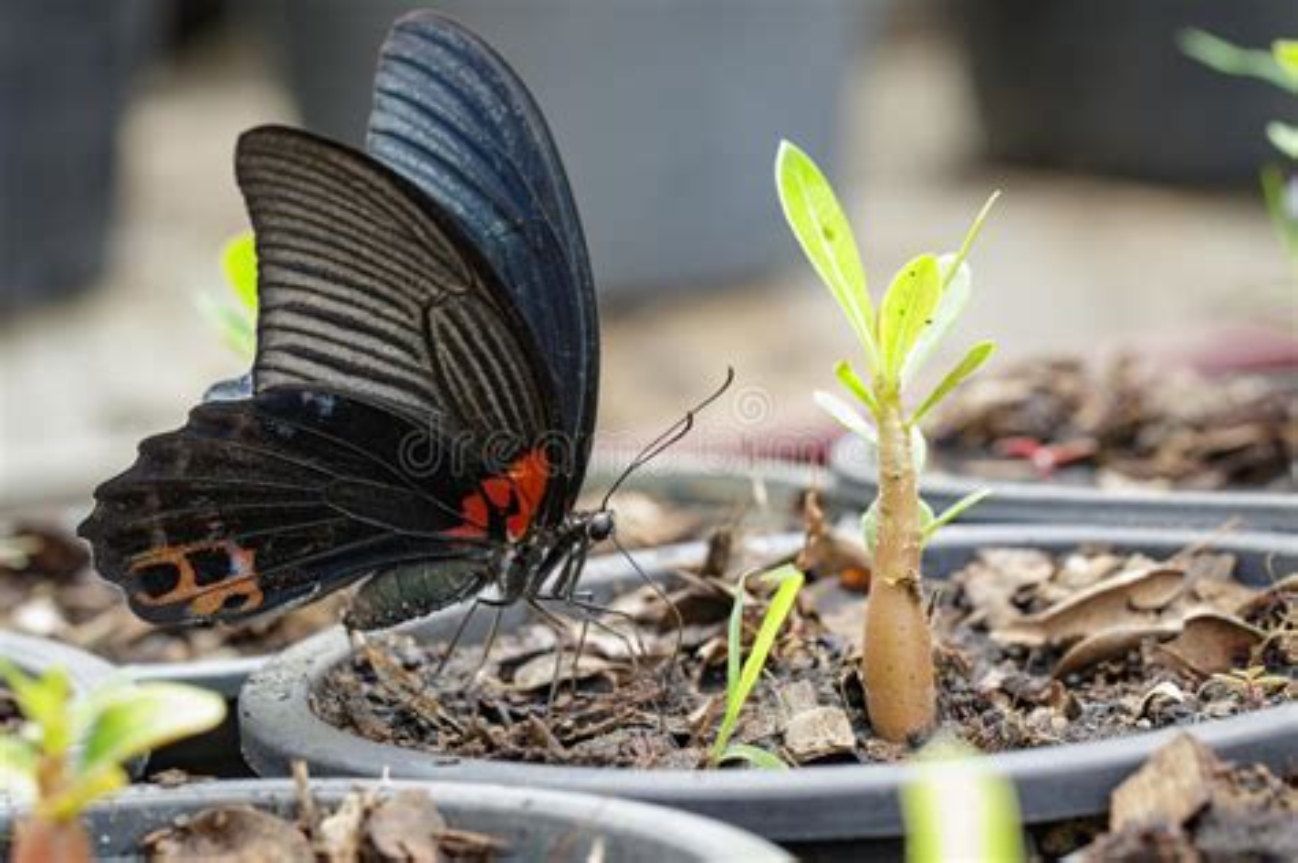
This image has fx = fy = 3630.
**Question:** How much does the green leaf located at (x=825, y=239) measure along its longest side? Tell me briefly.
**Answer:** Around 0.033 meters long.

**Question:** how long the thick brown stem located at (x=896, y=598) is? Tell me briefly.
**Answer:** Approximately 0.047 meters.

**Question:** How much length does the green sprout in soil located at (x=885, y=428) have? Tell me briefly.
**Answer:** Probably 0.081 meters.

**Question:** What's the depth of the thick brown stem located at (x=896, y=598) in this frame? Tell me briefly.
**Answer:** Roughly 0.494 meters.

